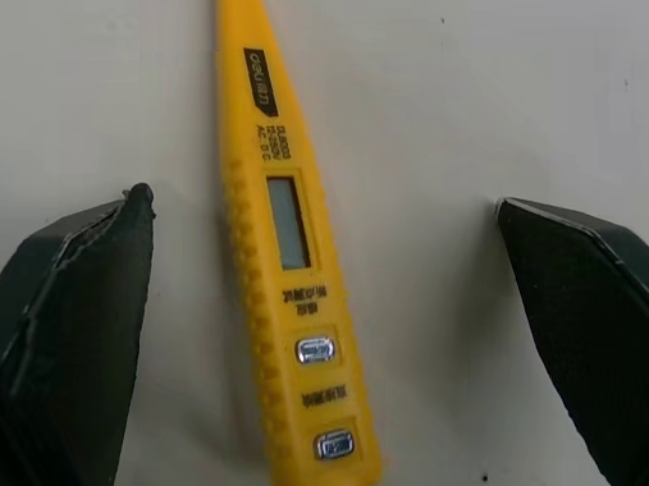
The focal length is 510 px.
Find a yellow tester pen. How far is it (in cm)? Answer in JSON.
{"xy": [284, 260], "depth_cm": 8.8}
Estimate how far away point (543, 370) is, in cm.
9.6
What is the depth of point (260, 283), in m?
0.085
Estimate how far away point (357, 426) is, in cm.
8.1
